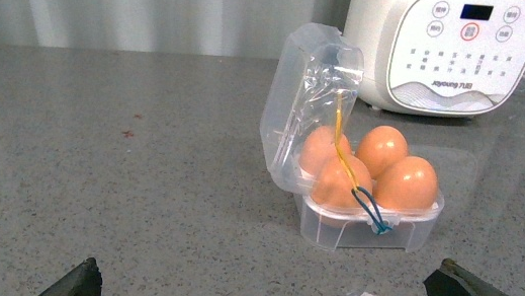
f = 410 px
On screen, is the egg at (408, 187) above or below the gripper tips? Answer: Above
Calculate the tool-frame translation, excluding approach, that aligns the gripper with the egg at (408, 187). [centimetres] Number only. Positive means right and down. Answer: 10.7, 6.0
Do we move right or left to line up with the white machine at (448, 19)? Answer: right
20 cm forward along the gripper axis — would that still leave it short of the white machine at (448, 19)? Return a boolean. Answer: True
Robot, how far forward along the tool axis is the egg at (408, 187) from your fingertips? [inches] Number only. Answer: 5.9
